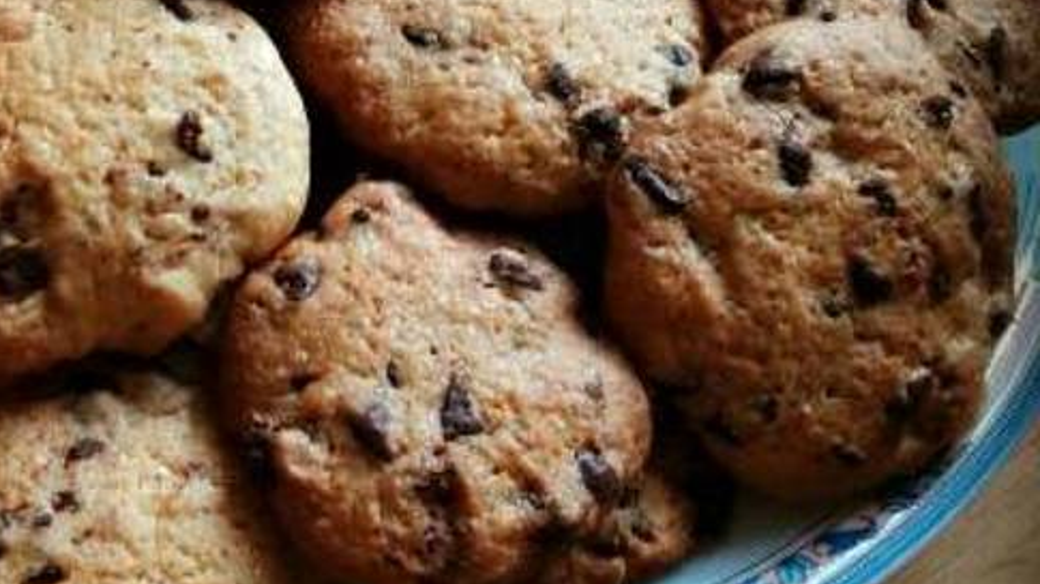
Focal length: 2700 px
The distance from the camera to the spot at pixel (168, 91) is 396 mm.
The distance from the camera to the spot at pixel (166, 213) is 389 mm.
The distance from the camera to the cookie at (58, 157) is 390 mm.
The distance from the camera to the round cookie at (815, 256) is 395 mm.
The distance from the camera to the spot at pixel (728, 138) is 399 mm.
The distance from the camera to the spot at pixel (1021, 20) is 433 mm.
